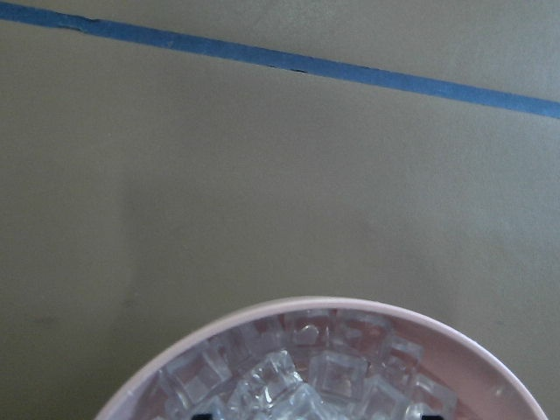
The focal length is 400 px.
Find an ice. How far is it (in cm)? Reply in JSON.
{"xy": [432, 398], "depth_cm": 19.7}
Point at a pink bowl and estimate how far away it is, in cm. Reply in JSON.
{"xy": [486, 387], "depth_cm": 17.1}
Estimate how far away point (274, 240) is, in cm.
24.4
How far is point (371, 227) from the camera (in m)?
0.25
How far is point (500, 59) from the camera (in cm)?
25.4
